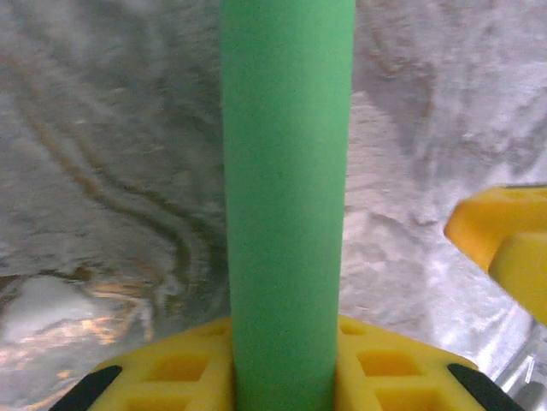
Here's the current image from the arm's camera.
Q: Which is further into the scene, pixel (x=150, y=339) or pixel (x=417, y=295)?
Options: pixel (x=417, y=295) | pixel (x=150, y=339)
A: pixel (x=417, y=295)
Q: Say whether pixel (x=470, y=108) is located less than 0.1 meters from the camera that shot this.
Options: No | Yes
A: No
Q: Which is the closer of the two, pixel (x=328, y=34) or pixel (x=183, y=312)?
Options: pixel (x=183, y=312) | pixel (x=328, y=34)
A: pixel (x=328, y=34)
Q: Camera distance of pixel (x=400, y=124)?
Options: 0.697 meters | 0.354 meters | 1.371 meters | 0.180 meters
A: 0.180 meters
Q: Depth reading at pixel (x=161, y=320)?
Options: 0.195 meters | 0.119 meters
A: 0.119 meters
